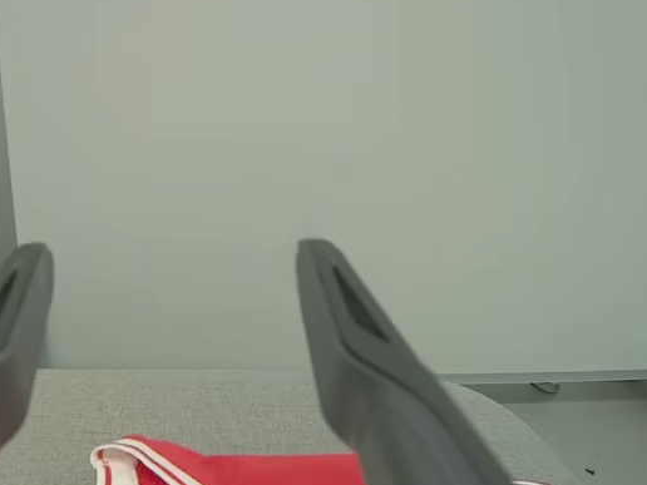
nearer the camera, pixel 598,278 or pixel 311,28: pixel 311,28
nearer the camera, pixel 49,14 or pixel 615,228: pixel 49,14
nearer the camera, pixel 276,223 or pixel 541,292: pixel 276,223
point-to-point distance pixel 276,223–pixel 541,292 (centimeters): 35.8
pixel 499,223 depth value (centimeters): 79.0
